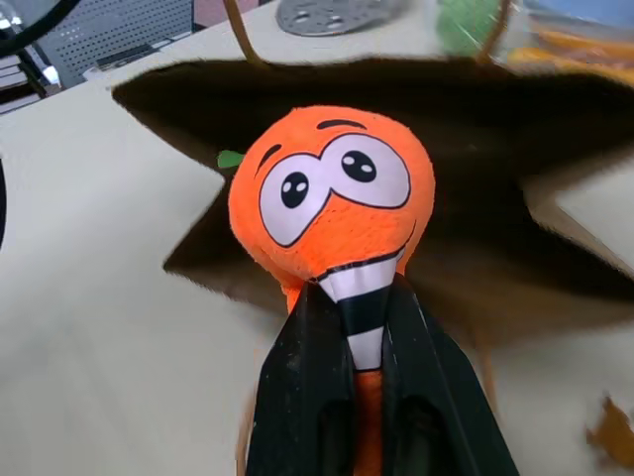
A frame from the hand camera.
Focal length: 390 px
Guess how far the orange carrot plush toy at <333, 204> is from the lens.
Maybe 8.1cm.
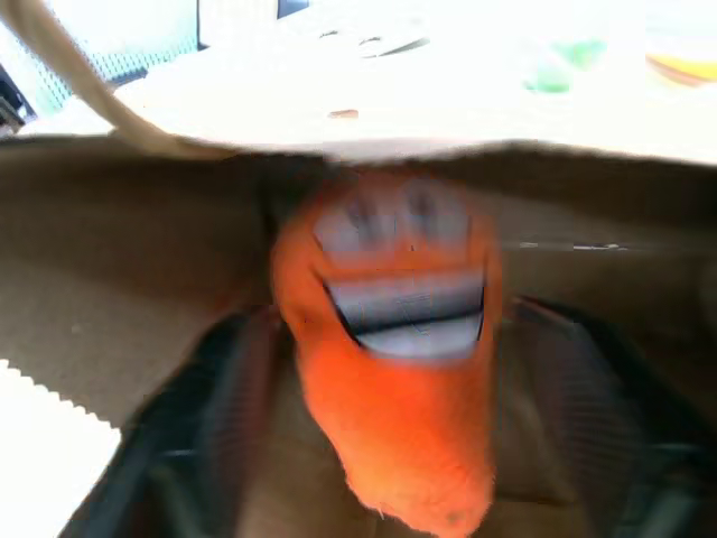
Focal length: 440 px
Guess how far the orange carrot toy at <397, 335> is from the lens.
Maybe 9.3cm.
